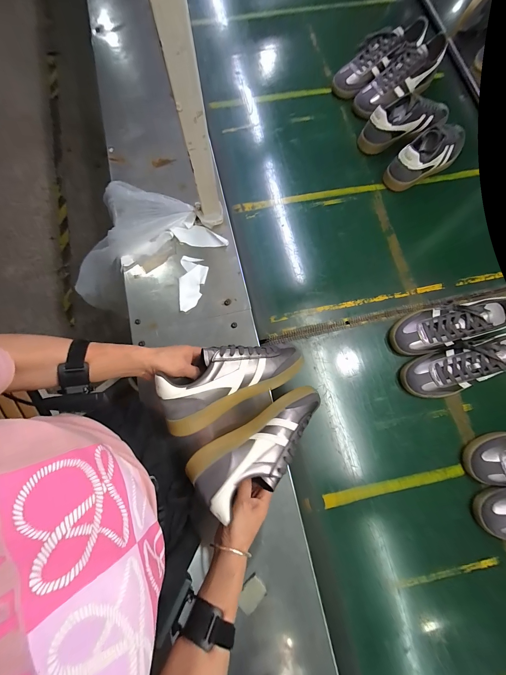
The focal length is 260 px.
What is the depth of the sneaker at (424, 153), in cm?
68.0
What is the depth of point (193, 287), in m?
0.595
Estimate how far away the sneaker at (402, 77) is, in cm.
73.5
